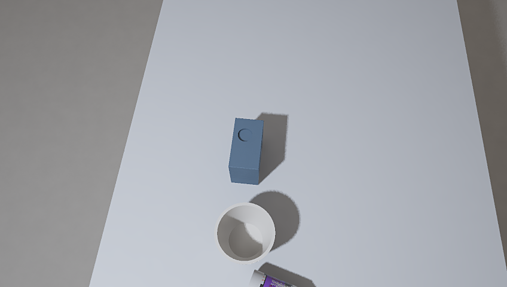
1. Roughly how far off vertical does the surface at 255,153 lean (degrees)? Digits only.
90
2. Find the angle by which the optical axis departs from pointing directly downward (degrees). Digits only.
24
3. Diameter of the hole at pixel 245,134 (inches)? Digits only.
0.9
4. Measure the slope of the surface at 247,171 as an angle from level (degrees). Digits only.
89
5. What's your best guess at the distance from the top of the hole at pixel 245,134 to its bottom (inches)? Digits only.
0.2
